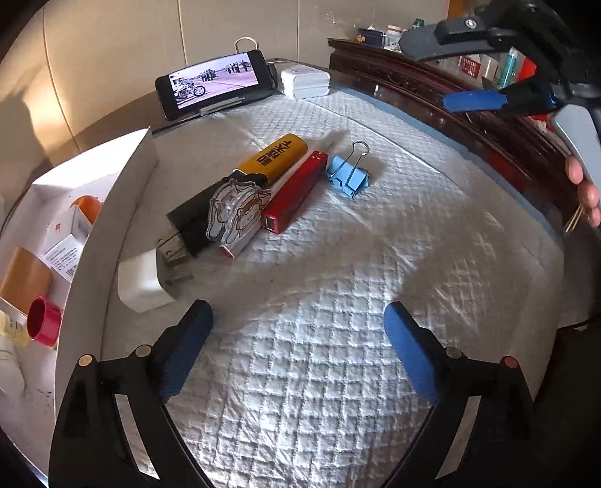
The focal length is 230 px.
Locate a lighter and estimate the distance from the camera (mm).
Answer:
(276,158), 161 mm

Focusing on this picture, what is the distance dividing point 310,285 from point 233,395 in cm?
7.2

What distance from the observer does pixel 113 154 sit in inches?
7.28

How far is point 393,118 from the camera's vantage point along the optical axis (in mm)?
268

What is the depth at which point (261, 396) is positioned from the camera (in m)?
0.09

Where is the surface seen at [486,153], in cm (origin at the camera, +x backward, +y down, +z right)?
(-27.0, -15.5, 32.0)

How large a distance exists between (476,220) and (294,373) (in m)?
0.19

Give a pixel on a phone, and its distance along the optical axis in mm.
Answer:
(214,85), 247 mm

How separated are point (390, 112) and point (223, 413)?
0.39 m

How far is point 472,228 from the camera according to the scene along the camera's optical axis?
0.15m

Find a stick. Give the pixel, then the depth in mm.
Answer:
(295,197), 150 mm

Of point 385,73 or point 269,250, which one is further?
point 385,73

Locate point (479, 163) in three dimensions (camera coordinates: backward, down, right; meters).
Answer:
(-0.217, -0.105, 0.235)

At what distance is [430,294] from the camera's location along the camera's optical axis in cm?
12.1

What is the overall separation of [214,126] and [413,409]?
0.32 metres

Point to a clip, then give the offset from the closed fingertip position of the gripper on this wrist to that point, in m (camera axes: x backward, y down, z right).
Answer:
[348,176], offset (-0.037, -0.087, 0.039)

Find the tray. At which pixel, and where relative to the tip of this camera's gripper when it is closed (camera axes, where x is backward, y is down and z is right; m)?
(109,233), offset (0.011, -0.043, -0.128)

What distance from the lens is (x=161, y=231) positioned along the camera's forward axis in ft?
0.49

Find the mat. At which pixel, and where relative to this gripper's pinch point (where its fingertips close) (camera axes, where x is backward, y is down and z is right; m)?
(338, 338), offset (0.022, 0.012, 0.021)

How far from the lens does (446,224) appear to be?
0.506 ft

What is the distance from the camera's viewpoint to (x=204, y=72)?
0.768 feet

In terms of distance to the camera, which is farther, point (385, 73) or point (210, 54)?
point (385, 73)

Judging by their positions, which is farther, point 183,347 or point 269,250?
point 269,250
